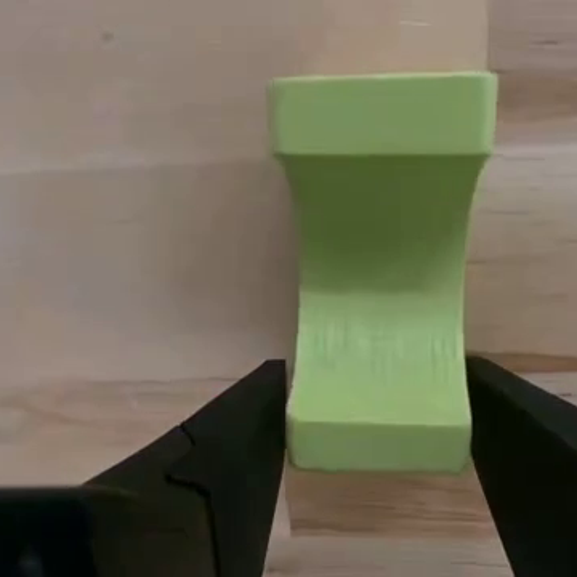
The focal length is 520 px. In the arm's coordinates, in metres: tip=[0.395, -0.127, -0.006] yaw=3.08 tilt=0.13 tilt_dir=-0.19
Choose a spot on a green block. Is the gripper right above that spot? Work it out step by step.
Green block: at (382, 321)
Where the gripper would land: (384, 378)
Offset right in the image ~ -0.001 m
Offset up in the image ~ 0.019 m
Image right, in the arm's axes = (cos(yaw), sin(yaw)) = (cos(3.08), sin(3.08)) = (-0.998, 0.062)
Image up, in the arm's axes = (-sin(yaw), cos(yaw)) = (-0.062, -0.998)
Move = offset right * image right + offset up * image up = -0.001 * (-0.998, 0.062) + 0.019 * (-0.062, -0.998) = (0.000, -0.019) m
New position = tip + move = (0.395, -0.127) + (0.000, -0.019) = (0.395, -0.146) m
Length of the move = sqrt(0.000**2 + (-0.019)**2) = 0.019 m
Lined up (within 0.02 m)? 0.019 < 0.02, so yes
